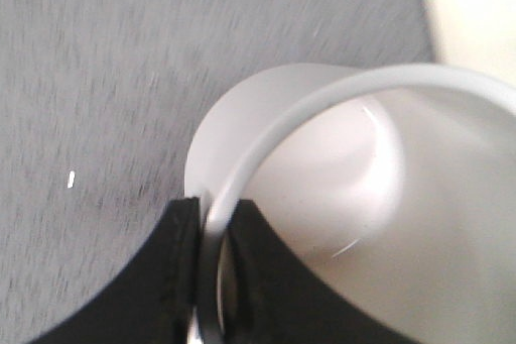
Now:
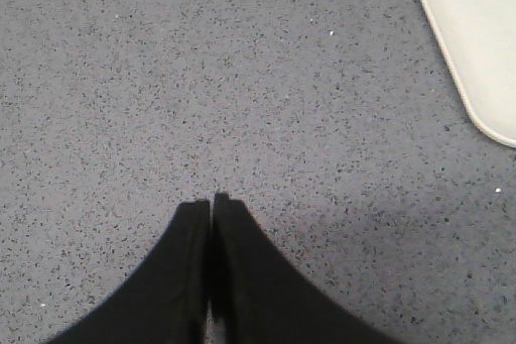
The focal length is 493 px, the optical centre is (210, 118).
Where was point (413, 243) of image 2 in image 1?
hidden
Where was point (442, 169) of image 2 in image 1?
hidden
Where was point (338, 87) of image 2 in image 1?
hidden
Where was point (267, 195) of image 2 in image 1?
hidden
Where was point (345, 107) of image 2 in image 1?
hidden
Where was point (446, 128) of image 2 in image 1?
hidden
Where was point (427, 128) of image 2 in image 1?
hidden
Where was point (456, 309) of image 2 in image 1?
out of view
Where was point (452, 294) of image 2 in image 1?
out of view
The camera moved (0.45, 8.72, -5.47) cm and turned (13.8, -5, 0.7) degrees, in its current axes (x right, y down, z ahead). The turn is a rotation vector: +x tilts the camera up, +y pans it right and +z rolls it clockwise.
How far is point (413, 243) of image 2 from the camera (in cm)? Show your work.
Match in image 1: hidden, so can't triangulate
Depth by eye ≈ 29.8 cm
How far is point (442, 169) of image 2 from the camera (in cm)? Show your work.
Match in image 1: hidden, so can't triangulate
Depth by eye ≈ 31.2 cm
